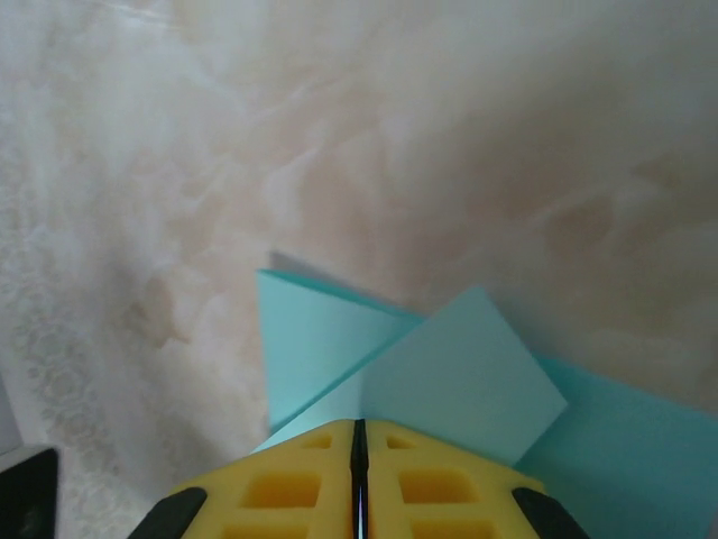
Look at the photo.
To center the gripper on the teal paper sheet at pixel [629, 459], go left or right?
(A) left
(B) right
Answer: (B)
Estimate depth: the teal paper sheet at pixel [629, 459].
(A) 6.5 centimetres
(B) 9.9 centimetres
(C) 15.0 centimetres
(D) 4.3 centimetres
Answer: (A)
